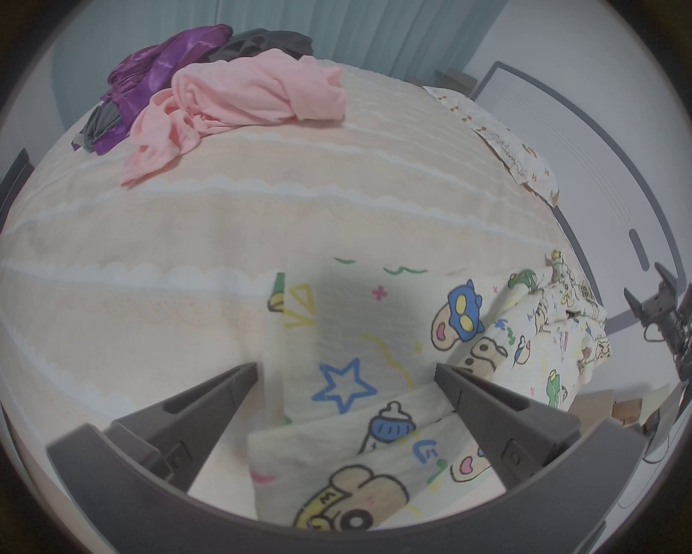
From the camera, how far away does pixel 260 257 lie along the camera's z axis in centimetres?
10.5

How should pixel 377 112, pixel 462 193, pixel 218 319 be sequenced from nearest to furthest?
pixel 218 319, pixel 462 193, pixel 377 112

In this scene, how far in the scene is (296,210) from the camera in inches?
4.96

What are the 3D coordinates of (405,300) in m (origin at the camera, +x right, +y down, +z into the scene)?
(0.032, 0.013, 0.098)

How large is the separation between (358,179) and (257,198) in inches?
3.51

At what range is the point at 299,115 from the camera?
0.531 feet

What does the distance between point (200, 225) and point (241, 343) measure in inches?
3.20

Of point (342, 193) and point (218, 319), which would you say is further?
point (342, 193)

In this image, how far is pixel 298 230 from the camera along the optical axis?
0.120 m

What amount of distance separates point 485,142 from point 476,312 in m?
0.711

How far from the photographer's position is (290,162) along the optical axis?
146 millimetres

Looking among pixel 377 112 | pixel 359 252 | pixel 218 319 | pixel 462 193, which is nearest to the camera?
pixel 218 319

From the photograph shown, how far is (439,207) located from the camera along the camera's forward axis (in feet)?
0.581

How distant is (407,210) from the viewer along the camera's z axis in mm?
159

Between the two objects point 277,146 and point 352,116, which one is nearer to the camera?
point 277,146

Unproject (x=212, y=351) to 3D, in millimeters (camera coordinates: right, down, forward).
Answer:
(-65, 36, 77)

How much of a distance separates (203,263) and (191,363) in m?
0.056

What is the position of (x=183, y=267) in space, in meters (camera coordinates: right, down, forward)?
(-0.095, -0.006, 0.089)

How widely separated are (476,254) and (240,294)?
20.6 cm

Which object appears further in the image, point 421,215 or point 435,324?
point 421,215

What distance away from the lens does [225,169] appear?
125mm

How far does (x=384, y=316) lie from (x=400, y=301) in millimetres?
13

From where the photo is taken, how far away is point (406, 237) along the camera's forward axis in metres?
0.145
